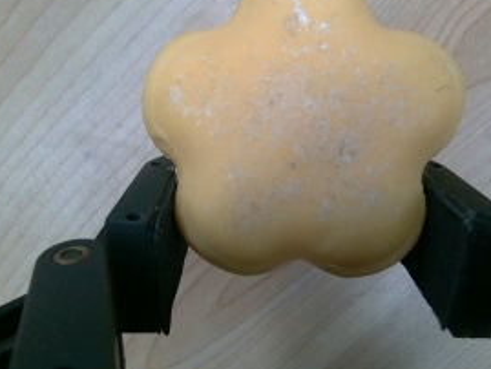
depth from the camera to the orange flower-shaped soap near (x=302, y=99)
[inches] around 2.7in
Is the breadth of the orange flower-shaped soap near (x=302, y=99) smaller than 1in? no
